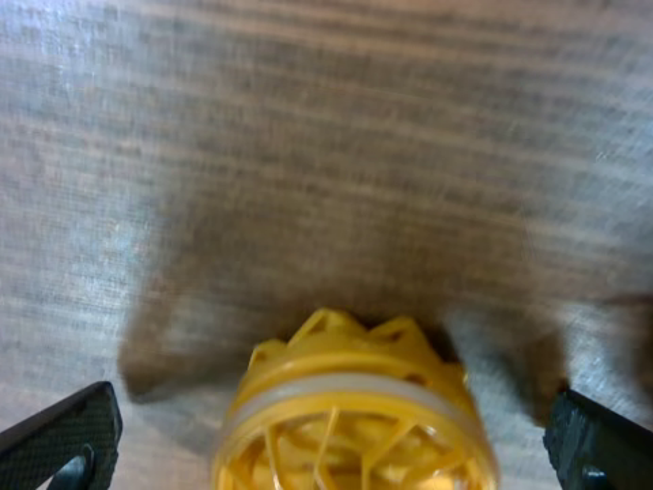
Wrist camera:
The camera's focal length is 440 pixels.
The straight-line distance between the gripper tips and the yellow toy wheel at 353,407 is 30 mm.
